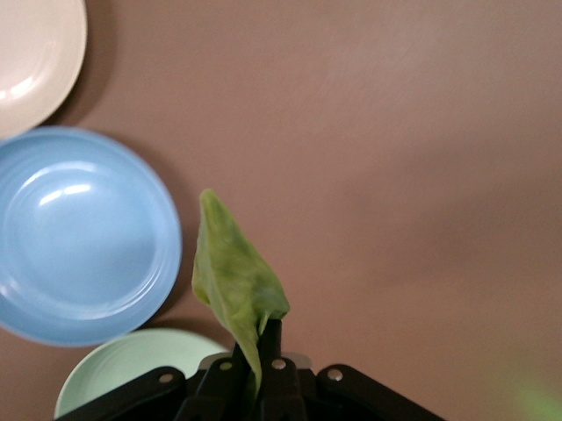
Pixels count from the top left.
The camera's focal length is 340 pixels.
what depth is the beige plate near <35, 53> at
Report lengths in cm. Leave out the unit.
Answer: 28.4
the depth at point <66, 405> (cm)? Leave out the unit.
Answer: 32.1
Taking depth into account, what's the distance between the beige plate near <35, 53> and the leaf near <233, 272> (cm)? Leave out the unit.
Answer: 29.0
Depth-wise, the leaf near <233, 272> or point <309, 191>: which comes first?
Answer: leaf near <233, 272>
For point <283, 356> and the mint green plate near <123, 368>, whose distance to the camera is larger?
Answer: mint green plate near <123, 368>
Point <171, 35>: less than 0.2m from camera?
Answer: no
